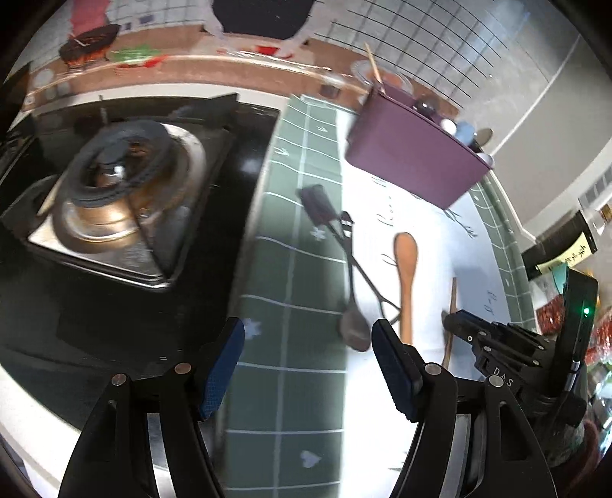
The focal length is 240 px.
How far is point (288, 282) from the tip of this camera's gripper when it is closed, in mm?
53

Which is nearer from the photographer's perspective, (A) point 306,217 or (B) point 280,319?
(B) point 280,319

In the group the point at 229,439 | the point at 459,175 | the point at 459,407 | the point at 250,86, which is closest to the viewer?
the point at 459,407

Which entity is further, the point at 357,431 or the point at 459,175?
the point at 459,175

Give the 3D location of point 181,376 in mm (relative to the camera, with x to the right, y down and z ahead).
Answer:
(-44, 41, 66)

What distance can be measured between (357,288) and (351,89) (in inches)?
13.18

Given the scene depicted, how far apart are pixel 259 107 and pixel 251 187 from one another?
6.75 inches

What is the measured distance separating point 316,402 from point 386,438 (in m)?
0.072

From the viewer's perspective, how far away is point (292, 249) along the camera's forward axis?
193 mm

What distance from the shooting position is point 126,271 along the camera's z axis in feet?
0.446

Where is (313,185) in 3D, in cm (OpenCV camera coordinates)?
(0.7, -7.5, 23.6)

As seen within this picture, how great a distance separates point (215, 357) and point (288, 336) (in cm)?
8.7

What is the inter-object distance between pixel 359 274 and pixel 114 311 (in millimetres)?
203

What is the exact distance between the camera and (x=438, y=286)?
0.230 metres

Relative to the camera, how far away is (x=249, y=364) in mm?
141

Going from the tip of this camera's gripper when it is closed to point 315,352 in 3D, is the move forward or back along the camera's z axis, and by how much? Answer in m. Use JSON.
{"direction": "forward", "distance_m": 0.030}

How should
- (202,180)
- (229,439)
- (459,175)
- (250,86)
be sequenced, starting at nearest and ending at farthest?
(229,439) → (202,180) → (459,175) → (250,86)

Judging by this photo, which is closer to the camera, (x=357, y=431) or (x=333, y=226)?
(x=357, y=431)

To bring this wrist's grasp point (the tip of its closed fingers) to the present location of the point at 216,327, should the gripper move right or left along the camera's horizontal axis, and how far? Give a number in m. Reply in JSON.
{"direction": "left", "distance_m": 0.061}

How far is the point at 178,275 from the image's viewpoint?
15.1cm

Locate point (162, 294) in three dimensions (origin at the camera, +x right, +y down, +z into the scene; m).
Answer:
(-0.102, 0.025, 0.142)

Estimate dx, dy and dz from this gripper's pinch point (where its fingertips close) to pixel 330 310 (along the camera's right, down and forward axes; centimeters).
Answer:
(1.8, 0.5, 5.0)

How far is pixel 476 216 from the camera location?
34.2cm

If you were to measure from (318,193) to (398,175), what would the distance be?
0.122 m

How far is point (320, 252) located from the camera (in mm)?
203

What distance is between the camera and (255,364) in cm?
14.3

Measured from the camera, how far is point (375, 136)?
0.771 feet
